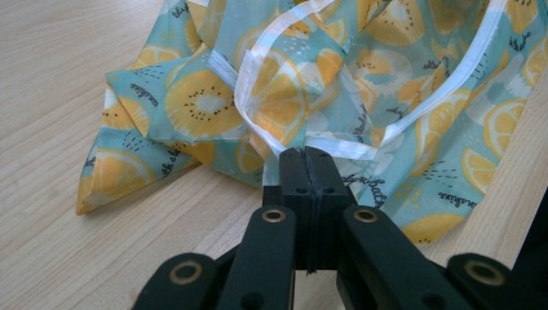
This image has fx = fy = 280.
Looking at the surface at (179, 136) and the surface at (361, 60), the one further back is the surface at (361, 60).
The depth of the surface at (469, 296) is 5.0 centimeters.
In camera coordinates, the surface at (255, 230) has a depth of 6.6 centimeters.
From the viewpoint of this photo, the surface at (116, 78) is 16.1 centimeters away.
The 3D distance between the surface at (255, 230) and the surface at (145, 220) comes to 10.1 centimeters.
